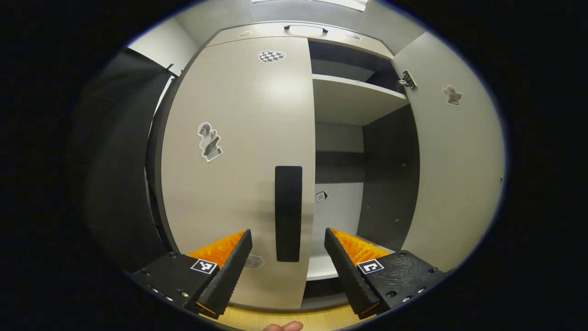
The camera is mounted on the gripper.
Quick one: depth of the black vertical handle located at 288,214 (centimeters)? 15.5 centimeters.
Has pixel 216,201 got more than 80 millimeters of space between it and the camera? Yes.
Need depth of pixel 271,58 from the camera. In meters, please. 0.188 meters.
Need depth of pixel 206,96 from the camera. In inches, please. 7.0 inches.
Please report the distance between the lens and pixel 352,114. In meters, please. 0.370 meters.
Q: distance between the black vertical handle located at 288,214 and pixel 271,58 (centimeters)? 28.0 centimeters.
